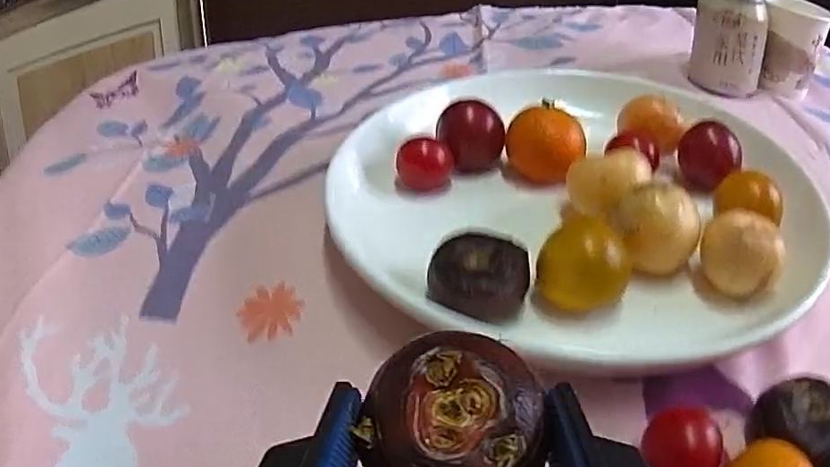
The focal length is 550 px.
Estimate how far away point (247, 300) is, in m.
0.248
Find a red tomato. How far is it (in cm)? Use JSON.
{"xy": [680, 446], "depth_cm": 15.7}
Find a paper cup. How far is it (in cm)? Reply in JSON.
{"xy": [799, 26], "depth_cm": 36.7}
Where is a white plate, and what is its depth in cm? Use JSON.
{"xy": [387, 233], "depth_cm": 26.4}
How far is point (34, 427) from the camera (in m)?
0.181
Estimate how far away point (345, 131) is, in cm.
36.4
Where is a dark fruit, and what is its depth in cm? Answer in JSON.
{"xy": [451, 414], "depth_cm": 10.8}
